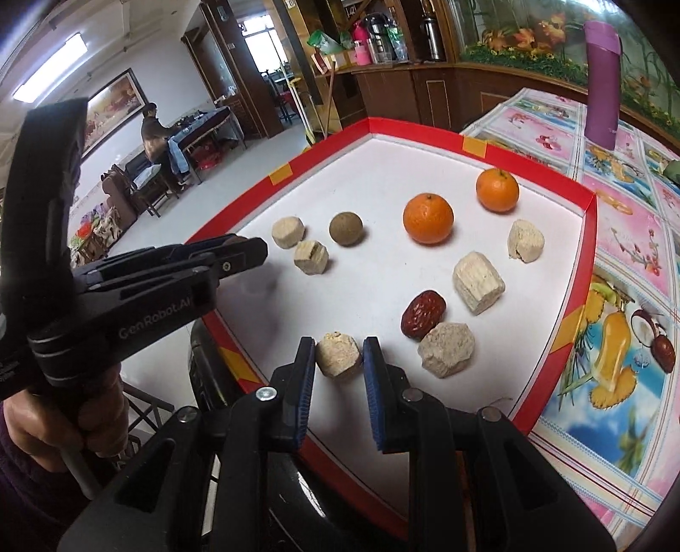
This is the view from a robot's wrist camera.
> Checking: how far is the spot at column 194, row 197 from my camera right now?
[A] 587.0 cm
[B] 121.8 cm
[C] 55.5 cm
[D] 267.4 cm
D
> Report the depth value at the spot at column 197, row 340.
[A] 18.1 cm
[B] 41.6 cm
[C] 27.5 cm
A
> Ranking the spot at column 151, row 303 and the spot at column 158, row 177 by distance from the camera, which comes out farther?
[A] the spot at column 151, row 303
[B] the spot at column 158, row 177
B
> What's the straight distance from the spot at column 559, row 244 over to the spot at column 151, row 303?
[A] 23.9 cm
[B] 35.4 cm
A
> I'd like the distance from the camera to the spot at column 500, row 313.
[A] 6.8 cm
[B] 12.8 cm
B
> Can you tell me whether the spot at column 559, row 244 or the spot at column 525, row 115 is closer to the camera?
[A] the spot at column 559, row 244
[B] the spot at column 525, row 115
A
> Now find how far the spot at column 525, row 115 is from the spot at column 158, row 177.
[A] 746.3 cm
[B] 189.0 cm
[C] 375.5 cm
C
